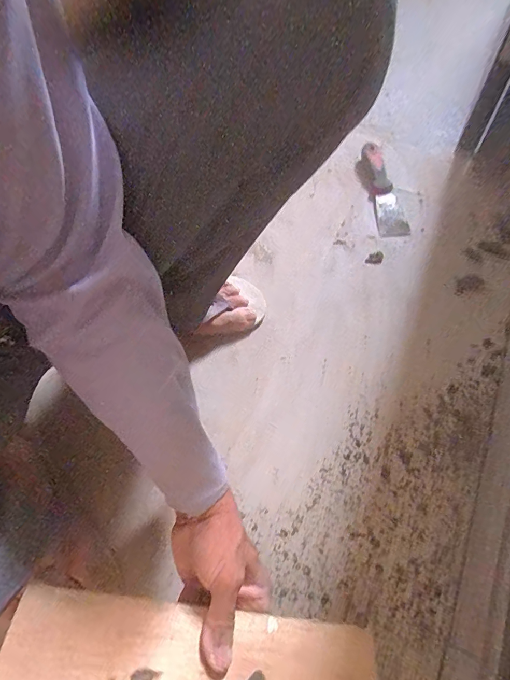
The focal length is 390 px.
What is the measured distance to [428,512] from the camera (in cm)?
43.2

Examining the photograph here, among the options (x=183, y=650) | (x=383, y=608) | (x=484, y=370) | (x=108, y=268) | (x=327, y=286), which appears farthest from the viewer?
(x=327, y=286)

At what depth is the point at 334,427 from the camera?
48.6cm

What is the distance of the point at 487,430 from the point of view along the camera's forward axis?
48.0cm

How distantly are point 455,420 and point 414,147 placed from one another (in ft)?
1.764

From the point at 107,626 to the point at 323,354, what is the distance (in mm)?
380

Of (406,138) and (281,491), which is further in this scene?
(406,138)

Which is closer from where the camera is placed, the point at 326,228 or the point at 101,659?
the point at 101,659

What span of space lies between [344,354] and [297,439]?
0.137m

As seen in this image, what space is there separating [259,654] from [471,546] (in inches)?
10.15

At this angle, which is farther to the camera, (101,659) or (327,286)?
(327,286)

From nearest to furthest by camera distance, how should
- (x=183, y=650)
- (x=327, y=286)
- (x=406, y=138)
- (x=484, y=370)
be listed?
(x=183, y=650), (x=484, y=370), (x=327, y=286), (x=406, y=138)

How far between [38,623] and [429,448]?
419mm

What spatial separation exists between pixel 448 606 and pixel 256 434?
10.37 inches

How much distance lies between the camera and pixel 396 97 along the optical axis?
0.673 metres

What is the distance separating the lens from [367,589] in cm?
39.7

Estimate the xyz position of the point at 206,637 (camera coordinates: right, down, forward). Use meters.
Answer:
(-0.036, 0.219, 0.282)

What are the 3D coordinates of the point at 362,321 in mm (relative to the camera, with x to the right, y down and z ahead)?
(155, -27, 571)

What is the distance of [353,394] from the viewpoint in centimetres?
51.0

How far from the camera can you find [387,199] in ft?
2.181

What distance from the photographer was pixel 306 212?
0.671 meters

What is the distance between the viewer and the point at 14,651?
0.820 feet

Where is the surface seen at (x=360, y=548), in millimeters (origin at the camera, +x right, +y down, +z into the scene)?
(113, 225, 416)
